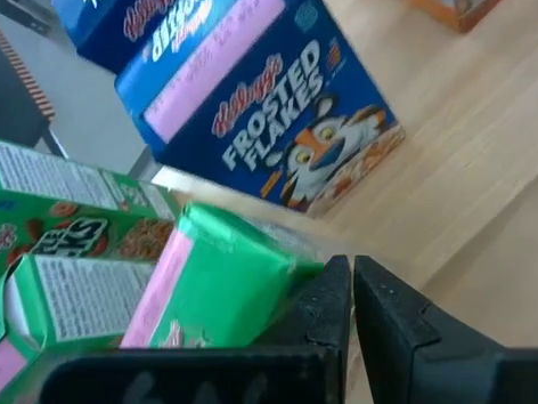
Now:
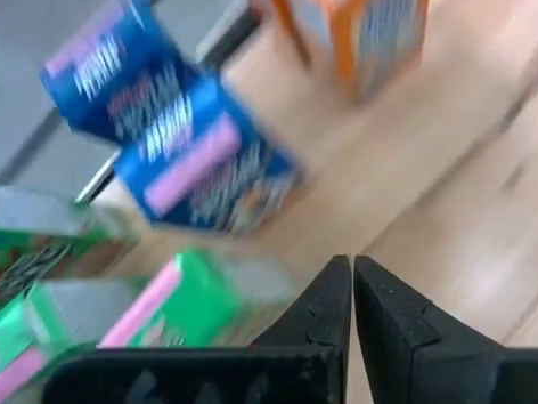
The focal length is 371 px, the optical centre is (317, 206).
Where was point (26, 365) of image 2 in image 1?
[1, 366]
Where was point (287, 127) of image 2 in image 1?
[368, 69]
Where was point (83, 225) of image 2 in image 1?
[123, 199]
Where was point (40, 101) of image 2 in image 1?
hidden
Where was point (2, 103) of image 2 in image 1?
[118, 129]
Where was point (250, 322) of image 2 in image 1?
hidden
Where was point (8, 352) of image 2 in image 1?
out of view
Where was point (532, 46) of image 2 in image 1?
out of view
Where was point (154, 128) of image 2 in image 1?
[164, 22]
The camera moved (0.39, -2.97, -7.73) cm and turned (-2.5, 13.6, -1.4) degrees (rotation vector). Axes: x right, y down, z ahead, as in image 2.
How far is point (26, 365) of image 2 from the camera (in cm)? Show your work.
In image 1: (1, 366)
Lens distortion: small
Without the rotation = (1, 366) rotated by (2.5, -13.6, 1.4) degrees = (-189, 380)
Shift in x = -189 − 26 = -215 px
Pixels from centre = -189 − 317 = -506 px
Depth = (focal length × move right − pixels from centre × move ahead) ÷ shift = (371 × 0.39 − (-506) × (-7.73)) ÷ (-215) = (144.69 − 3911.38) ÷ (-215) = -3766.69 ÷ (-215) = 17.5 cm
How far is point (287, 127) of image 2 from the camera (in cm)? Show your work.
In image 1: (368, 69)
Lens distortion: small
Without the rotation = (368, 69) rotated by (2.5, -13.6, 1.4) degrees = (283, 51)
Shift in y = 51 − 127 = -76 px
Pixels from centre = 51 − 206 = -155 px
Depth = (focal length × move down − pixels from centre × move ahead) ÷ shift = (371 × (-2.97) − (-155) × (-7.73)) ÷ (-76) = (-1101.87 − 1198.15) ÷ (-76) = -2300.02 ÷ (-76) = 30.3 cm
